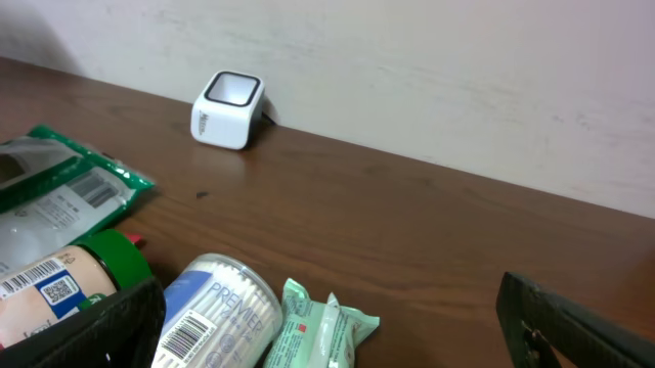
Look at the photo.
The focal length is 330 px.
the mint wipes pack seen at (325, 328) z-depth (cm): 23.9
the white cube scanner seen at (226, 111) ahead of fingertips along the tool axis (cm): 41.4
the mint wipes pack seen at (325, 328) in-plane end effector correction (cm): 0.0 right, 12.5 down
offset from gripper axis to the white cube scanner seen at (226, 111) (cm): 14.7 left, 3.7 down
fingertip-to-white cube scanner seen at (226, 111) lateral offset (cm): 14.7 left
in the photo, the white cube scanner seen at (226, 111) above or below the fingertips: above
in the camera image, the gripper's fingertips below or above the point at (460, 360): above
